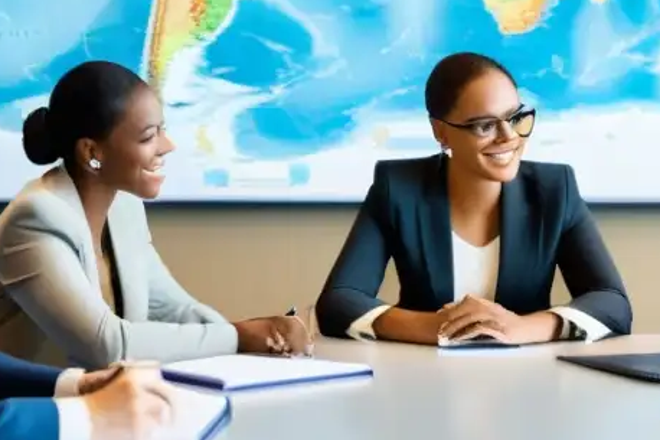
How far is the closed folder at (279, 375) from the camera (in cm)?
263.1
